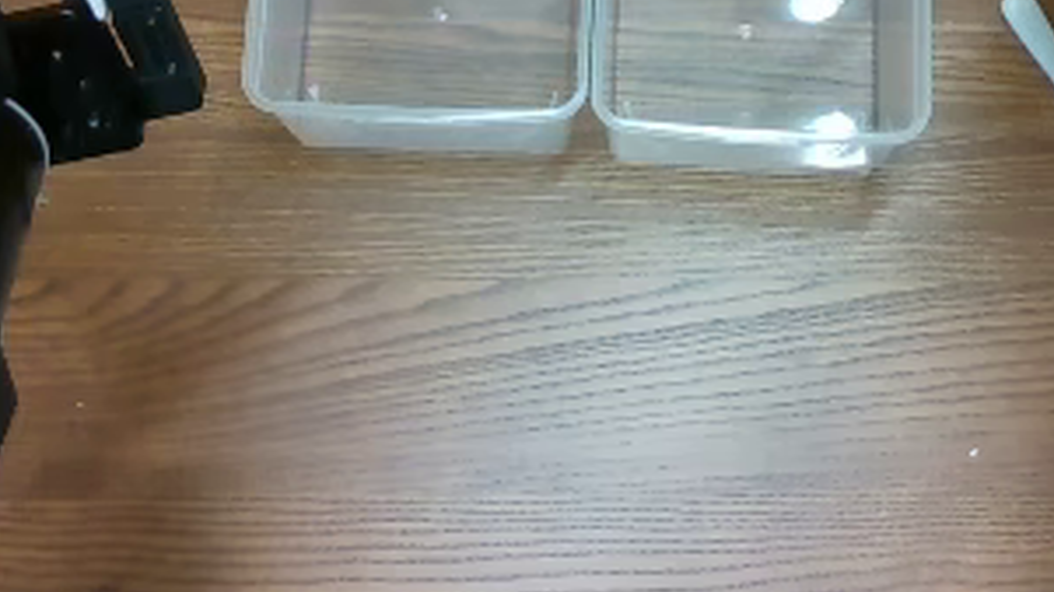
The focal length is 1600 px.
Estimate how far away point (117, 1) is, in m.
0.579
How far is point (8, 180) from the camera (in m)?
0.520
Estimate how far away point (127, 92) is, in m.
0.578
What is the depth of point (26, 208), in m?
0.530
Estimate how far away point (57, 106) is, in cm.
57.2
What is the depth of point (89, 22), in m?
0.556
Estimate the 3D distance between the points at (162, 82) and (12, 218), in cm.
9.6
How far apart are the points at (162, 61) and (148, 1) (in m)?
0.024
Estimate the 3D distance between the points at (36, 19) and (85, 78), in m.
0.029
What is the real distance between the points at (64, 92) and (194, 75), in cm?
4.7
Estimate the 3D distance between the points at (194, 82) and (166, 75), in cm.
1.0
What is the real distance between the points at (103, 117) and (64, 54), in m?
0.030
